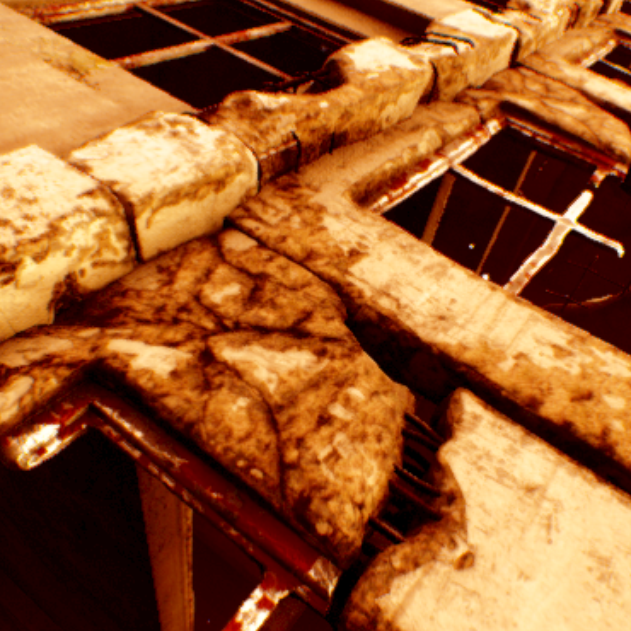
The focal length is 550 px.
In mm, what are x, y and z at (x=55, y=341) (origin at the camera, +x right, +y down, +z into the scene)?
(-635, 69, 1383)

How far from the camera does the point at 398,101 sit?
96.5 inches

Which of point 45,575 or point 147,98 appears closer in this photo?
point 147,98

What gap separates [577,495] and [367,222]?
1111 mm

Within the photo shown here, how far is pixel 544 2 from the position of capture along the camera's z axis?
4.08m

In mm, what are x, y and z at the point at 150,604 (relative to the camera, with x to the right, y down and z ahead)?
(-1247, 2218, 4160)

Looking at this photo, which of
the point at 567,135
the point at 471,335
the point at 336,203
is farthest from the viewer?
the point at 567,135

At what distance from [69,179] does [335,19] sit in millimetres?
2639

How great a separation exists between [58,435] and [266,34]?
292cm

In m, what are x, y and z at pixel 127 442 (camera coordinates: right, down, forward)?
(-0.44, 0.30, 1.30)

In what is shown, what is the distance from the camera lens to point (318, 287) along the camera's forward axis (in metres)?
1.68

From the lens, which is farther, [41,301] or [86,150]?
[86,150]

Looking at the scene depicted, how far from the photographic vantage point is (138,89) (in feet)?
7.84

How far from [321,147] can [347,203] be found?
12.7 inches

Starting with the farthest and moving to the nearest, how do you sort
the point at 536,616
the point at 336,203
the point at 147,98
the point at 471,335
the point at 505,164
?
the point at 505,164
the point at 147,98
the point at 336,203
the point at 471,335
the point at 536,616

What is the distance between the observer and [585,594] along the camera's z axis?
1101 mm

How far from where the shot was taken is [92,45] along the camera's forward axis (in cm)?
599

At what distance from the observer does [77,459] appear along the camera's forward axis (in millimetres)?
3224

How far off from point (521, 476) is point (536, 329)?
56 centimetres

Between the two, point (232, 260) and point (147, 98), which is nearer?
point (232, 260)

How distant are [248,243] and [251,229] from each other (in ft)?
0.20

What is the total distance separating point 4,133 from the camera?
175 cm

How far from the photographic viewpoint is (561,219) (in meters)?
2.38
